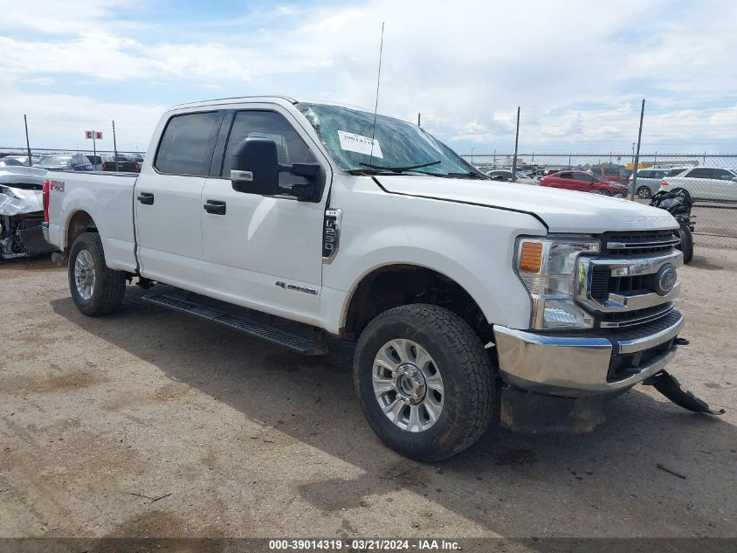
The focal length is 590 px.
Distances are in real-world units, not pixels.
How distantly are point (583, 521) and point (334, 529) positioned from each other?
1.19 m

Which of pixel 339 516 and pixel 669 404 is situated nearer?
pixel 339 516

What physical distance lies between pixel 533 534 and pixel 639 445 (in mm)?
1324

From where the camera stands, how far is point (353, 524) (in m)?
2.71

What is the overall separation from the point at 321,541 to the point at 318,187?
201 centimetres

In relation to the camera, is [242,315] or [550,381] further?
[242,315]

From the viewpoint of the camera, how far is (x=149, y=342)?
5.32 metres

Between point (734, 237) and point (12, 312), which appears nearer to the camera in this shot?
point (12, 312)

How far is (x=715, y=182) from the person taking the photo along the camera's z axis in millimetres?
22225

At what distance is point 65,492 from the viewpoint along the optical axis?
9.56ft

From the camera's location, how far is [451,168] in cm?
428

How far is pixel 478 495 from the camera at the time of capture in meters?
2.99

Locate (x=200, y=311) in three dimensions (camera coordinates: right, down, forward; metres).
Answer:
(-1.34, 0.28, 4.68)

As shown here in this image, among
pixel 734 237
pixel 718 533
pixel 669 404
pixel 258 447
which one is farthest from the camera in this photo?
pixel 734 237

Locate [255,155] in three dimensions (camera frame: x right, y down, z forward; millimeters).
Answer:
(-653, -701, 3393)

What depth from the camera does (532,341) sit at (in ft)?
9.10

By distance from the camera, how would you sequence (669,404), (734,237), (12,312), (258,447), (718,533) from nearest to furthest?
(718,533), (258,447), (669,404), (12,312), (734,237)

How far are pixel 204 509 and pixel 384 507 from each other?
34.0 inches

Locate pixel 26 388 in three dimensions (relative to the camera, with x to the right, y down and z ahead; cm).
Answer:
(-245, 80, 422)

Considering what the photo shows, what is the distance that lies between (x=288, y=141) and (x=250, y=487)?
2.25m

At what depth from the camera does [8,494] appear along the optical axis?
287 cm

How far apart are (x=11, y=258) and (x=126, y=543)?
8024mm

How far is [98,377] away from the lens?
4439mm
